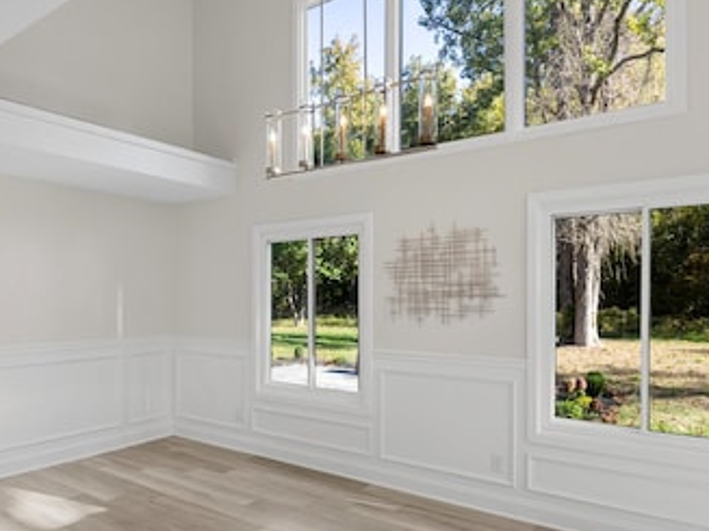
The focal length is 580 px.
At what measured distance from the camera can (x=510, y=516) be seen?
372 centimetres

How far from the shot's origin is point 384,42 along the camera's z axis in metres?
4.61

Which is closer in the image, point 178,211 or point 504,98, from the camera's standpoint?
point 504,98

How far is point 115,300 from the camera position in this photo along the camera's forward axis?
527cm

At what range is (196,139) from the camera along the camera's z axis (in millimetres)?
5789

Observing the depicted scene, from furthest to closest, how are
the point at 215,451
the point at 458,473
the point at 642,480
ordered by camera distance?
the point at 215,451 > the point at 458,473 > the point at 642,480

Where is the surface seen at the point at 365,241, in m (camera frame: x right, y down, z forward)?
(0.07, -0.17, 4.52)

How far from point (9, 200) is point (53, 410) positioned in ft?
5.81

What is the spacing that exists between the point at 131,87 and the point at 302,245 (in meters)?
2.21

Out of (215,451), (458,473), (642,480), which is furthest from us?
(215,451)

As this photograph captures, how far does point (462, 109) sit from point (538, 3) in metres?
0.79

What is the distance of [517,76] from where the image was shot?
3986mm

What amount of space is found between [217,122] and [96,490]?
11.3 ft

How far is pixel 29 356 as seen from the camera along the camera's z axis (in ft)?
15.0

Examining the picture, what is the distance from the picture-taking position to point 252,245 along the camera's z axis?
518 centimetres

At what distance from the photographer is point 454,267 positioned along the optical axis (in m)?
4.08

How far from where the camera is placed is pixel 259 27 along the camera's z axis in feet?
17.6

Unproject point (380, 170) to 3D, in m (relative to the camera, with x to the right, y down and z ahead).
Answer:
(0.18, -0.70, 4.45)

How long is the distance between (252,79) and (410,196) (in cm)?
208

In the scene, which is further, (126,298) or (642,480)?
(126,298)

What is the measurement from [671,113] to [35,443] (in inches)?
200

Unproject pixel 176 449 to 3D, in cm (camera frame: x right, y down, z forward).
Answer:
(-165, 171, 515)

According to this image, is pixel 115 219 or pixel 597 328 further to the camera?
pixel 115 219
